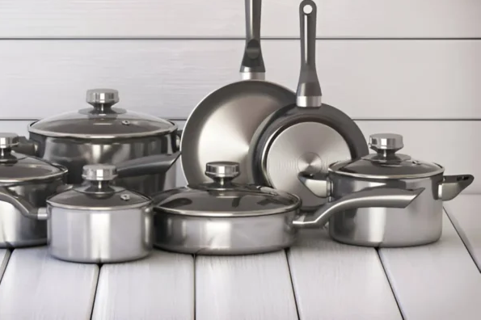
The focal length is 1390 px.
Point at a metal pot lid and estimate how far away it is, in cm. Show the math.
Location: (224, 195)
Edges: (156, 195), (298, 197)
Size in pixels = sqrt((298 - 156)^2 + (197 - 195)^2) = 142 px
Actual size: about 23.5 cm
Distance = focal length * actual size / size in pixels = 1390 * 23.5 / 142 = 230.0 cm
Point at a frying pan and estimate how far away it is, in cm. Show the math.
Location: (303, 128)
Edges: (303, 209), (316, 6)
Size in pixels = sqrt((316 - 303)^2 + (209 - 6)^2) = 203 px
Actual size: about 37.1 cm
Distance = focal length * actual size / size in pixels = 1390 * 37.1 / 203 = 254.0 cm
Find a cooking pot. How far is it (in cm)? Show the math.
Location: (245, 215)
Edges: (155, 222), (419, 191)
Size in pixels = sqrt((419 - 155)^2 + (222 - 191)^2) = 266 px
Actual size: about 43.7 cm
Distance = focal length * actual size / size in pixels = 1390 * 43.7 / 266 = 228.4 cm
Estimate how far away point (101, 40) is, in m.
2.851
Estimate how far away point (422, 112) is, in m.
2.873
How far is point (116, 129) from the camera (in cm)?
244.4
